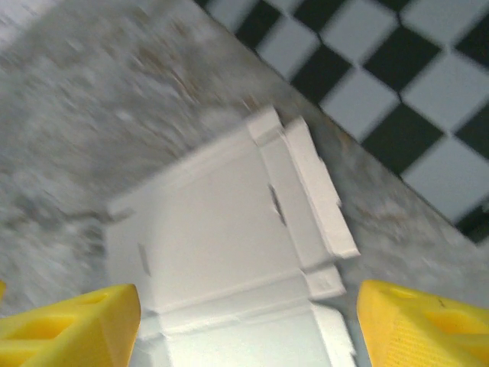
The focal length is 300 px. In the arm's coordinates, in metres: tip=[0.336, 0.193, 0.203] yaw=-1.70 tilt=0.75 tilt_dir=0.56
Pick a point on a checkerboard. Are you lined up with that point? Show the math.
Checkerboard: pixel (394, 69)
Spot straight below the gripper: (361, 244)
Gap right in the picture ≈ 0.039 m
Gap up in the picture ≈ 0.126 m
Picture right, in the arm's axes = (cos(yaw), sin(yaw)) = (cos(-1.70), sin(-1.70)) = (-0.129, -0.992)
Picture up, in the arm's axes = (-sin(yaw), cos(yaw)) = (0.992, -0.129)
Move = gap right × picture right + gap up × picture up = 0.039 × (-0.129, -0.992) + 0.126 × (0.992, -0.129) = (0.120, -0.055) m
New position = tip + move = (0.336, 0.193) + (0.120, -0.055) = (0.456, 0.138) m
Distance to move = √(0.120² + (-0.055)²) = 0.132 m
Lined up (within 0.02 m)? 0.132 ≥ 0.02, so no
